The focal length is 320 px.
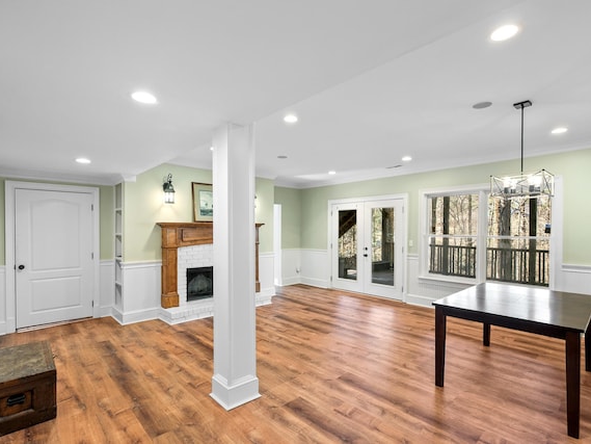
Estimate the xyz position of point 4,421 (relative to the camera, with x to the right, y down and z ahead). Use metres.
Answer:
(-2.05, 1.41, 2.25)

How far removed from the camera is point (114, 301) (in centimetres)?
524

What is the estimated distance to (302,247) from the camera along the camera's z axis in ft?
25.9

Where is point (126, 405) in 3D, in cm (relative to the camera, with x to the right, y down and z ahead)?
(-136, 147, 257)

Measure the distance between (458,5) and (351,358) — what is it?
319 centimetres

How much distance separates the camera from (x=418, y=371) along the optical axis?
3.11 metres

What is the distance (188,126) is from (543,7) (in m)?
2.34

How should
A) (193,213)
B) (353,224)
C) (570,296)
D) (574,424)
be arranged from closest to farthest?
(574,424), (570,296), (193,213), (353,224)

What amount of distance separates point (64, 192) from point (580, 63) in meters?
6.02

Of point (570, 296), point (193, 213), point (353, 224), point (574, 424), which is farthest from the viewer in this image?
point (353, 224)

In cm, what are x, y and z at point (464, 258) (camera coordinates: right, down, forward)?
(276, 59, 525)

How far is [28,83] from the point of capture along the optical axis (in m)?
1.88

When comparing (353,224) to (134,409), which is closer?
(134,409)

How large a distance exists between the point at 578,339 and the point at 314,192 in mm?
5867

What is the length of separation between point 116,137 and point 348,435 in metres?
3.12

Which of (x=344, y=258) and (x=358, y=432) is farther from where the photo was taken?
(x=344, y=258)

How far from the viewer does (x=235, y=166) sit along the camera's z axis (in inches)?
100

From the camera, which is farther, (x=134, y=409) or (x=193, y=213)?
(x=193, y=213)

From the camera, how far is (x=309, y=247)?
7.77 m

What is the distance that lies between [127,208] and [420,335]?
4439 millimetres

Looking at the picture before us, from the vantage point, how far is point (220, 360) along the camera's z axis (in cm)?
258

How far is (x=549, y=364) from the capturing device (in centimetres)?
326

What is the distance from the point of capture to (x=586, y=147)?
13.2 ft
